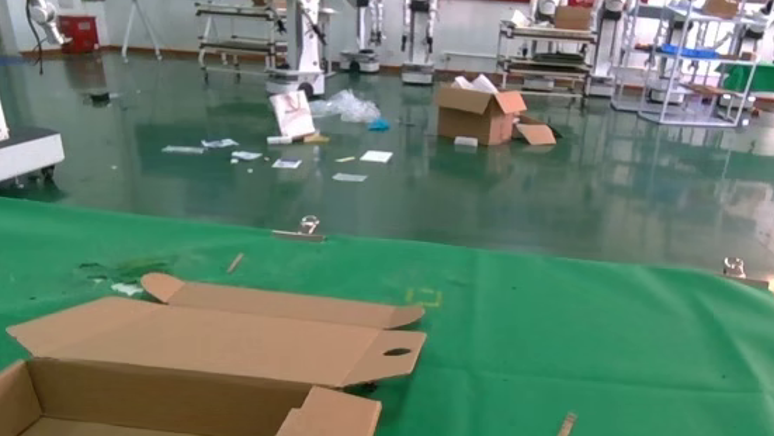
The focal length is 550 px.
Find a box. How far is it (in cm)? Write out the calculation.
Position in the image: (469, 113)
Edge pixels: (438, 113), (512, 119)
Apparent size = sqrt((512 - 438)**2 + (119 - 113)**2) = 74 px
True size ~ 56.9 cm
Distance = focal length * true size / apparent size = 550 * 56.9 / 74 = 422.9 cm
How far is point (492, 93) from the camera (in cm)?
395.4
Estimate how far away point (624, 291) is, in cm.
68.3
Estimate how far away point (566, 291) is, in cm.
67.2
